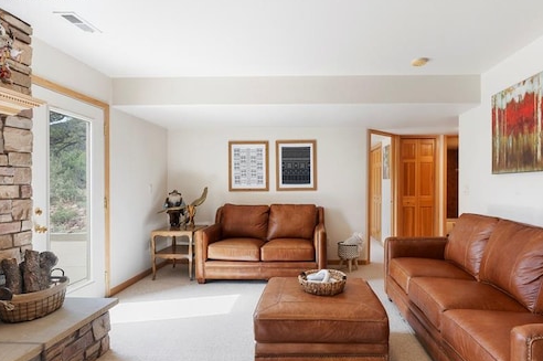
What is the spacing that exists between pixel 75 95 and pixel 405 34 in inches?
115

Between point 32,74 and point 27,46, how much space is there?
25 centimetres

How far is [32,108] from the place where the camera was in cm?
248

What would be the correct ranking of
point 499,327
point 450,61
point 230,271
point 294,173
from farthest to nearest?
point 294,173
point 230,271
point 450,61
point 499,327

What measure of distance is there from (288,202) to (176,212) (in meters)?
1.59

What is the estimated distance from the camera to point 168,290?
364 cm

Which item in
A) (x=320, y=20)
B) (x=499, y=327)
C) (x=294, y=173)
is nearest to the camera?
(x=499, y=327)

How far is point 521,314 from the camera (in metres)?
1.59

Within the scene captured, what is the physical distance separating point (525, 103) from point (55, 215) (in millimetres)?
4078

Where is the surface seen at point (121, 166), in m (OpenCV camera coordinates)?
(-1.68, -0.15, 3.79)

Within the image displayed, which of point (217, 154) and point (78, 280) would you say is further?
point (217, 154)

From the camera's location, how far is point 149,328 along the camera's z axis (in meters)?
2.69

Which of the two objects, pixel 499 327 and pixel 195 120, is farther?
pixel 195 120

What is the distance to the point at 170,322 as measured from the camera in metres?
2.79

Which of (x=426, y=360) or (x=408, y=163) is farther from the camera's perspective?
(x=408, y=163)

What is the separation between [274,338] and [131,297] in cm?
228

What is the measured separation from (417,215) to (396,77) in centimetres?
317

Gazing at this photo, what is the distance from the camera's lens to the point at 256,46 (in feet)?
8.83

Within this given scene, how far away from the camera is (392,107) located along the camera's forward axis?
343cm

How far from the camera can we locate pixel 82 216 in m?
3.24

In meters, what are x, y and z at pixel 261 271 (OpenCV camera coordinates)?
(-0.11, 1.08, 3.71)

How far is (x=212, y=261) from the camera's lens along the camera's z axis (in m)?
3.83

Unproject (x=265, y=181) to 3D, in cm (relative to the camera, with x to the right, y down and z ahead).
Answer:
(-7, 2, 474)
